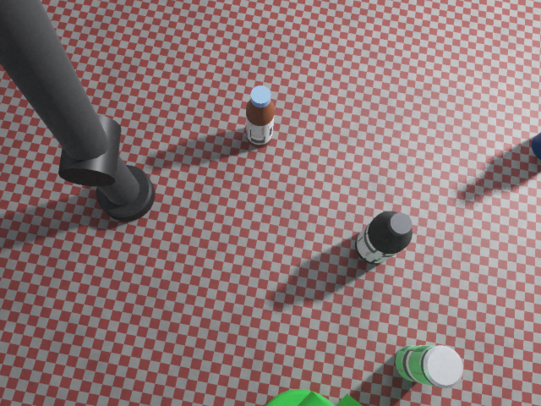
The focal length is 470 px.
* **deeper of the can seen at 429,364 and pixel 248,136:** pixel 248,136
* **pixel 418,380 / the can seen at 429,364 distance:** 2.3 inches
* **greater camera distance (pixel 418,380, pixel 300,126):** pixel 300,126
* **camera range gap pixel 55,193 over pixel 393,218:** 6.0 inches
* **the bottle seen at 259,117 distance from lens:** 28.8 inches
* **pixel 403,327 depth (from camera):** 29.8 inches
